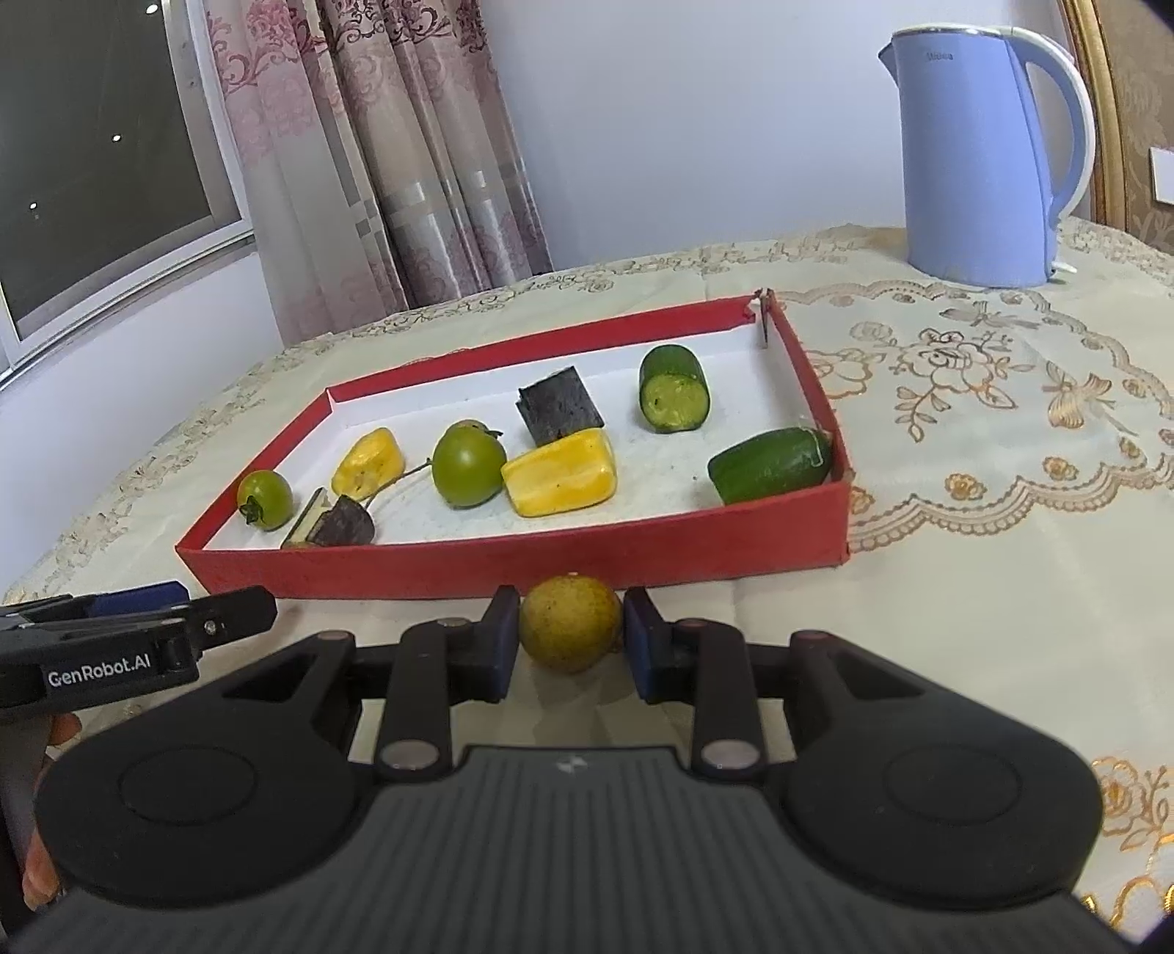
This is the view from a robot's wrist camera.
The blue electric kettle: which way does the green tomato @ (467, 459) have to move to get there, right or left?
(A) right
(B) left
A
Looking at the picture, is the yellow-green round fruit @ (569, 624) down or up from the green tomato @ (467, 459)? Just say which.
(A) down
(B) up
A
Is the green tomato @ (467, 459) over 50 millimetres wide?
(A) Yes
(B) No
B
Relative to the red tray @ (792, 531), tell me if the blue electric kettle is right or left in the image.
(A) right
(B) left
A
